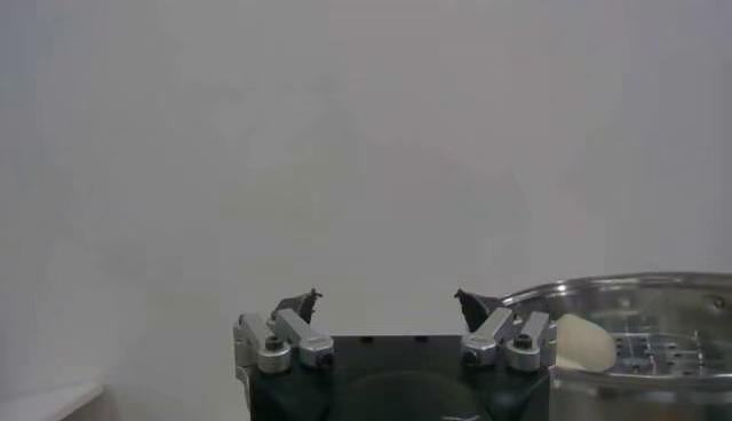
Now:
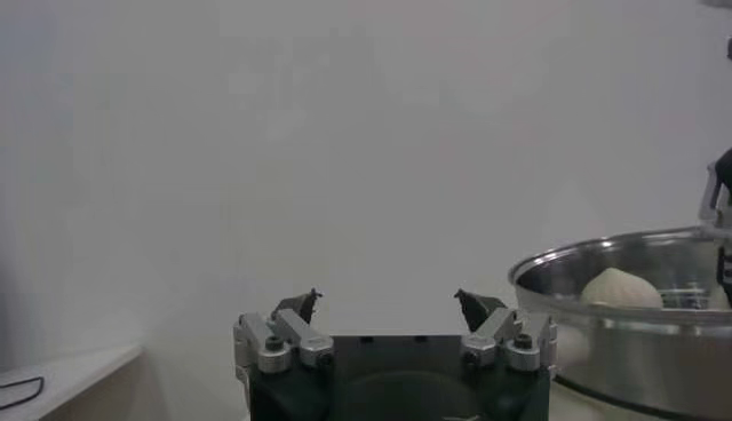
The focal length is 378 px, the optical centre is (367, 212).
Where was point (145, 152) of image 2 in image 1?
[117, 186]
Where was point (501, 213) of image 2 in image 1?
[469, 251]
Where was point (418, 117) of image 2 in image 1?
[388, 157]
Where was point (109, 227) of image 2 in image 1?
[75, 260]
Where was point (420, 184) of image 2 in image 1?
[390, 222]
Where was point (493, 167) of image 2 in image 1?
[461, 207]
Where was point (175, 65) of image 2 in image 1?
[150, 102]
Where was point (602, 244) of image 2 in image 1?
[558, 288]
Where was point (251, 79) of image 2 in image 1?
[225, 117]
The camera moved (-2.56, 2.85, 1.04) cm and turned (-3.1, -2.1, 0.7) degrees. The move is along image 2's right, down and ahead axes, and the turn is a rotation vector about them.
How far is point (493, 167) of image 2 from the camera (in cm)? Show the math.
Match in image 1: (461, 207)
Lens distortion: small
With the camera's turn undone = (461, 207) rotated by (3.1, 2.1, -0.7) degrees = (476, 185)
Disparity in y = 185 - 167 = 18 px
Pixels from centre = 185 - 212 = -27 px
Depth = (focal length * move down - pixels from centre * move ahead) / disparity = (378 * 2.85 - (-27) * 1.04) / 18 = (1077.3 - (-28.08)) / 18 = 1105.38 / 18 = 61.4 cm
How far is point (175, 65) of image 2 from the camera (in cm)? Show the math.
Match in image 1: (150, 102)
Lens distortion: small
With the camera's turn undone = (150, 102) rotated by (3.1, 2.1, -0.7) degrees = (163, 85)
Disparity in y = 85 - 65 = 20 px
Pixels from centre = 85 - 212 = -127 px
Depth = (focal length * move down - pixels from centre * move ahead) / disparity = (378 * 2.85 - (-127) * 1.04) / 20 = (1077.3 - (-132.08)) / 20 = 1209.38 / 20 = 60.5 cm
